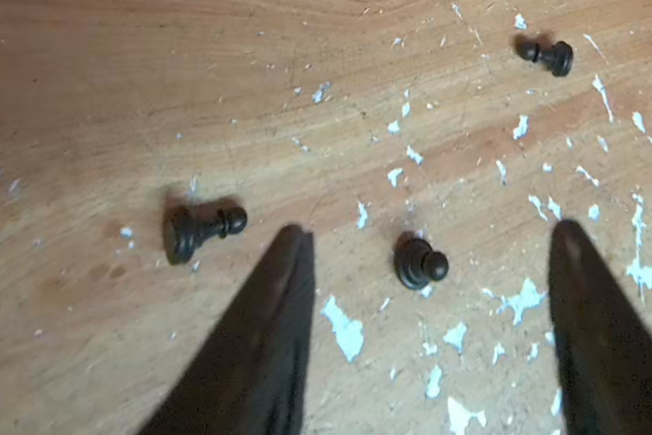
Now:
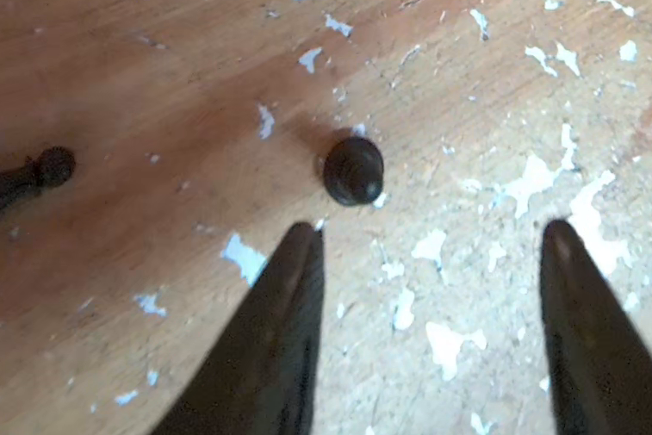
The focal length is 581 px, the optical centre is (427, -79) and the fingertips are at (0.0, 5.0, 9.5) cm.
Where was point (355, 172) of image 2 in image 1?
[422, 261]
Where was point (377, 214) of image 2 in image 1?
[424, 301]
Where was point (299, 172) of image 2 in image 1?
[378, 258]
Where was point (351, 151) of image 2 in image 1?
[413, 249]
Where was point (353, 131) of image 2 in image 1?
[416, 234]
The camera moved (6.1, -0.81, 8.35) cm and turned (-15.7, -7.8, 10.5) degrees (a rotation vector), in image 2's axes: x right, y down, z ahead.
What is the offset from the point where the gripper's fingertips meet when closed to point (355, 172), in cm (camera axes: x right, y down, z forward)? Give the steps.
Match in image 1: (422, 261)
Lens distortion: small
With the camera's turn undone = (422, 261) rotated by (15.7, 7.8, -10.5) degrees = (540, 65)
Shift in x = 540 − 355 = 185 px
Pixels from centre = 540 − 427 = 113 px
Depth = (focal length × move right − pixels from centre × move ahead) ÷ shift = (581 × 6.1 − 113 × 8.35) ÷ 185 = (3544.1 − 943.55) ÷ 185 = 2600.55 ÷ 185 = 14.1 cm
Right of the camera ≈ -1.8 cm
Down from the camera ≈ 5.7 cm
From the fingertips = (right, down, depth) − fingertips = (-1.8, 5.7, 14.1) − (0.0, 5.0, 9.5) = (-1.8, 0.7, 4.6) cm
Between the fingers? no
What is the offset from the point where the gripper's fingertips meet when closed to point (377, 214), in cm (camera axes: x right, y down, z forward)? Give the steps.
Match in image 1: (424, 301)
Lens distortion: small
With the camera's turn undone = (424, 301) rotated by (15.7, 7.8, -10.5) degrees = (548, 97)
Shift in x = 548 − 377 = 171 px
Pixels from centre = 548 − 427 = 121 px
Depth = (focal length × move right − pixels from centre × move ahead) ÷ shift = (581 × 6.1 − 121 × 8.35) ÷ 171 = (3544.1 − 1010.35) ÷ 171 = 2533.75 ÷ 171 = 14.8 cm
Right of the camera ≈ -1.3 cm
Down from the camera ≈ 7.0 cm
From the fingertips = (right, down, depth) − fingertips = (-1.3, 7.0, 14.8) − (0.0, 5.0, 9.5) = (-1.3, 2.0, 5.3) cm
Between the fingers? no
